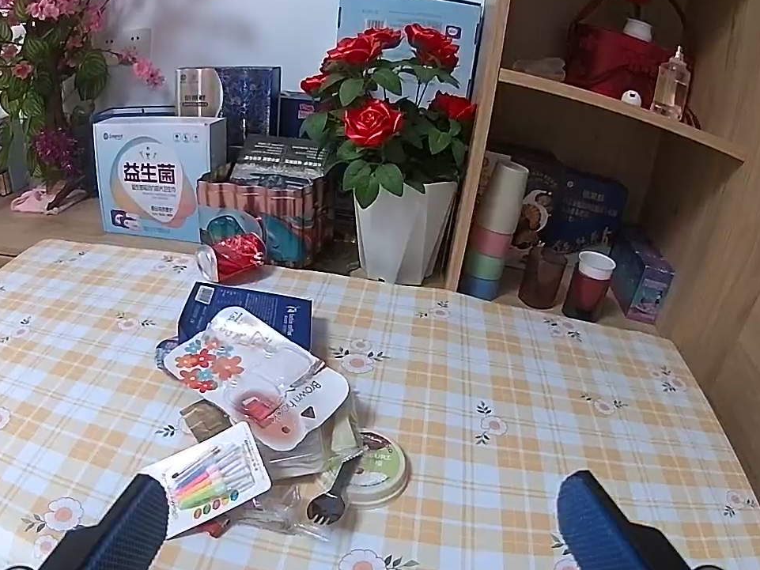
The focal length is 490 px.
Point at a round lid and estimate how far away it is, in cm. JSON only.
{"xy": [379, 481], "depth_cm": 41.8}
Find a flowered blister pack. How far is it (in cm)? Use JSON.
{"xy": [269, 384], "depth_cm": 44.4}
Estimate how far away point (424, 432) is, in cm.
49.7
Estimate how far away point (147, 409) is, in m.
0.48
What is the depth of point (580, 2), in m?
0.70
